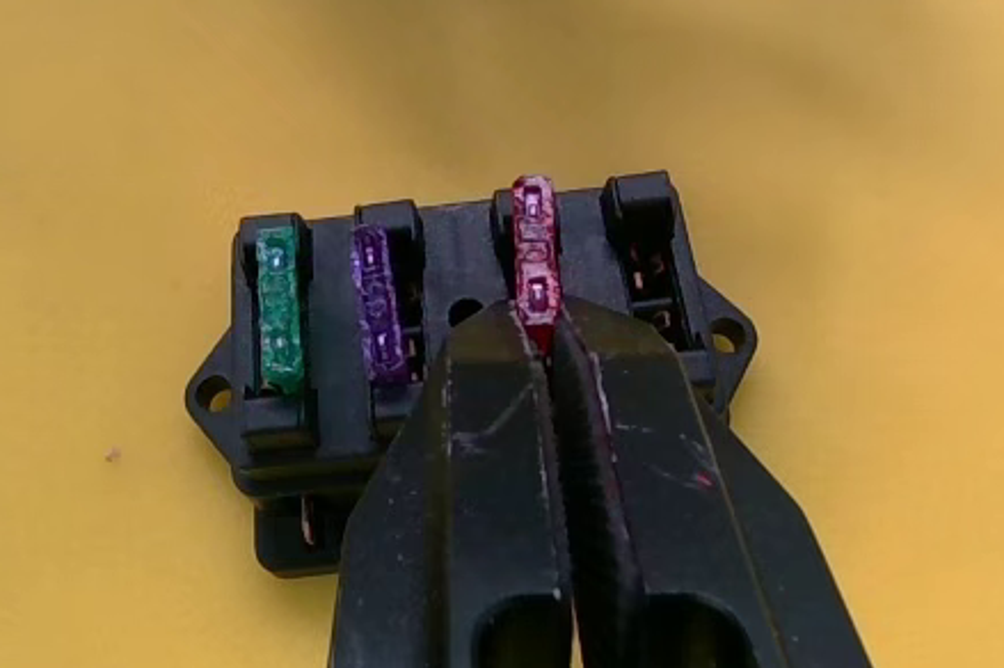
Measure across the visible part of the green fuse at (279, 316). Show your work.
Actual span: about 2.4 cm
Edges: (276, 228), (282, 394)
Span in the image = sqrt((282 - 276)^2 + (394 - 228)^2) = 166 px
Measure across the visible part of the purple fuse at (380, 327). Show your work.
Actual span: about 2.3 cm
Edges: (366, 224), (389, 385)
Span in the image = sqrt((389 - 366)^2 + (385 - 224)^2) = 163 px
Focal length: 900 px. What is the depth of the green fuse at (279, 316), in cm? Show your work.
Depth = focal length * actual span / span in the image = 900 * 2.4 / 166 = 13.0 cm
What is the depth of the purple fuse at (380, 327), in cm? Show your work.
Depth = focal length * actual span / span in the image = 900 * 2.3 / 163 = 12.7 cm
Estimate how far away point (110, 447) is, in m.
0.140
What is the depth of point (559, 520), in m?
0.064
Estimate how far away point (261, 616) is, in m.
0.128
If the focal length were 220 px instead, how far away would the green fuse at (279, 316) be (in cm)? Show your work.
Depth = focal length * actual span / span in the image = 220 * 2.4 / 166 = 3.2 cm
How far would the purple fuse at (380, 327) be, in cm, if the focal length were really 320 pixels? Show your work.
Depth = focal length * actual span / span in the image = 320 * 2.3 / 163 = 4.5 cm
